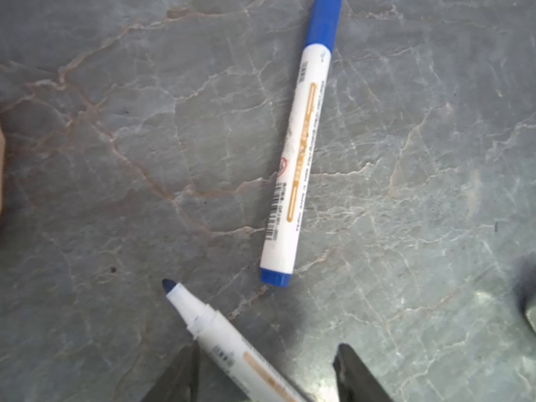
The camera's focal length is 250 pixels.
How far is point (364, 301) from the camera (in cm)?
12.2
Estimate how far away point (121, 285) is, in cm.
10.3
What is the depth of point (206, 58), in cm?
11.7
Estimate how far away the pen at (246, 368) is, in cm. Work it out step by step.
Physical size ≈ 1.4 cm
Opposite edges: (234, 381), (260, 355)
Size in the image = √((260 − 234)² + (381 − 355)²) = 37 px
Distance from the camera = focal length × physical size / size in the image = 250 × 1.4 / 37 = 9.5 cm
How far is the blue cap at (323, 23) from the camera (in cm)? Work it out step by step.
Physical size ≈ 1.3 cm
Opposite edges: (310, 21), (336, 26)
Size in the image = √((336 − 310)² + (26 − 21)²) = 26 px
Distance from the camera = focal length × physical size / size in the image = 250 × 1.3 / 26 = 12.5 cm
